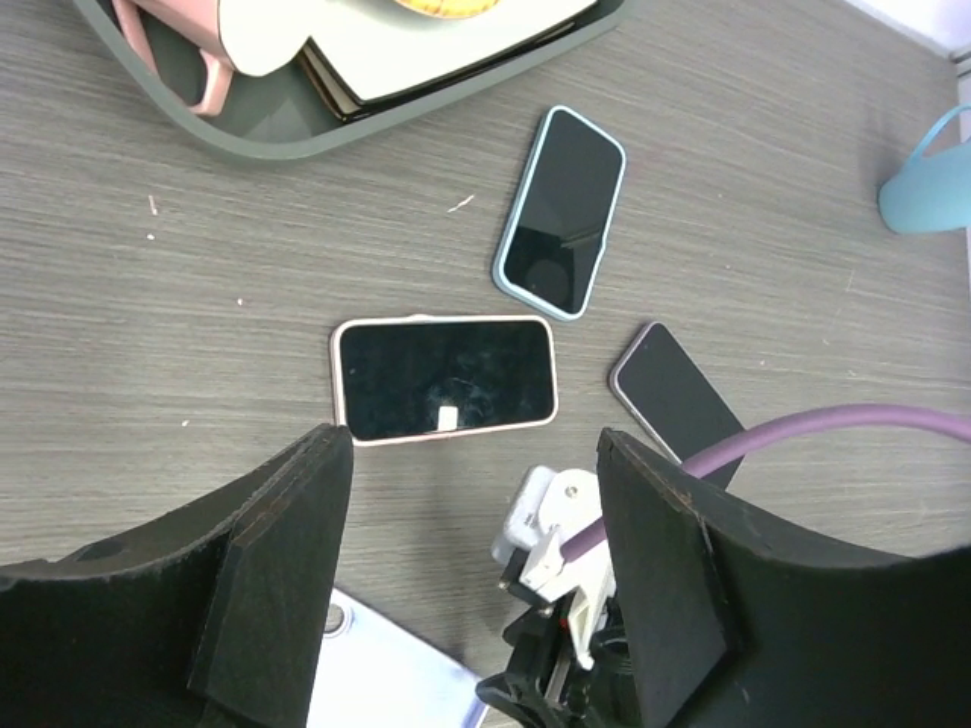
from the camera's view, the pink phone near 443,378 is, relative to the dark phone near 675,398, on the left.
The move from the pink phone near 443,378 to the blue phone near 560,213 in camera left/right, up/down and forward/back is 8.0 cm right, 11.7 cm up and 5.2 cm forward.
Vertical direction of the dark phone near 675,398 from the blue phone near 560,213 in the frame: down
